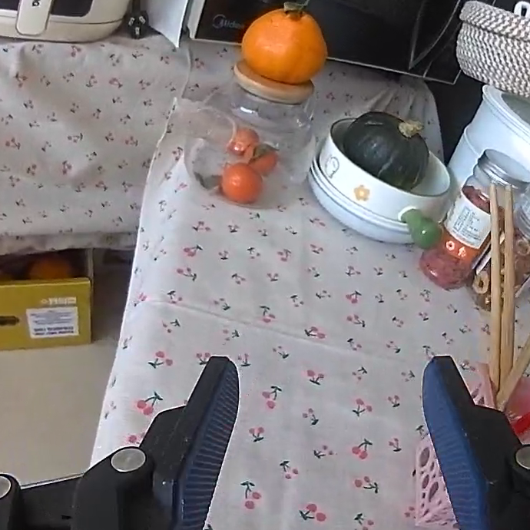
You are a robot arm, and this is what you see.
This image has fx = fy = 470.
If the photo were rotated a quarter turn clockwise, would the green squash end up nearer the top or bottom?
bottom
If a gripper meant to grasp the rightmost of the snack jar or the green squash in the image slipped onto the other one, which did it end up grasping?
the green squash
